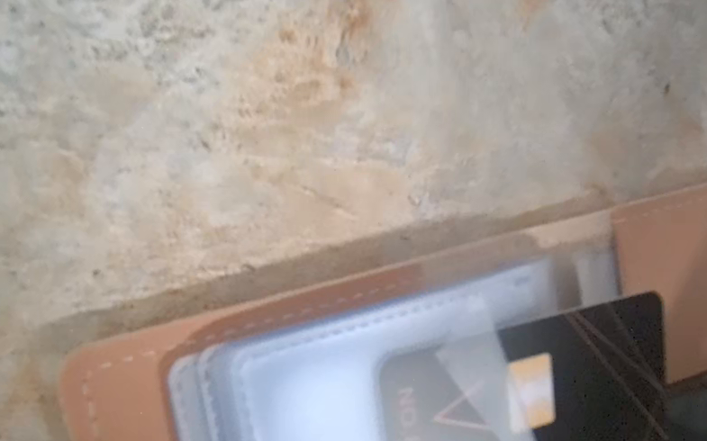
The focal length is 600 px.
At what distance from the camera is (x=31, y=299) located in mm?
78

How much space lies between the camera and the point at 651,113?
127mm

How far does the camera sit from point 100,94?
84 mm

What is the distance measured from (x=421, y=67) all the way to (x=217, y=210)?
41 mm

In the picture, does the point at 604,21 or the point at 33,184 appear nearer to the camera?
the point at 33,184

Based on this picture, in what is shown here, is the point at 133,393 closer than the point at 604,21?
Yes

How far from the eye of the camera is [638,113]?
126mm

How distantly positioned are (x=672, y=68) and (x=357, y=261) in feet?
0.247

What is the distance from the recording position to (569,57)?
119mm

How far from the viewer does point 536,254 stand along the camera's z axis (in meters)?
0.112

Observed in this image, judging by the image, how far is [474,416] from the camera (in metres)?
0.101

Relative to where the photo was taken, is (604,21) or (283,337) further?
(604,21)

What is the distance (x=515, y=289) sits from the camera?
10.7cm

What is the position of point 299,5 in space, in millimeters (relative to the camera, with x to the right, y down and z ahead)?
(-9, -29, 97)

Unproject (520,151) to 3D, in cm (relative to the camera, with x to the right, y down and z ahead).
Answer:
(2.9, -1.0, 11.3)

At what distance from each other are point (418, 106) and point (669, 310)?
0.065m

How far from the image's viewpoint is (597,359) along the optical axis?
0.112 m

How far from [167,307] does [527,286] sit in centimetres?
6.2

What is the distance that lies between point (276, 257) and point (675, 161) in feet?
0.278

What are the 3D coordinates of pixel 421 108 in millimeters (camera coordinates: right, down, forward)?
(10, -16, 105)
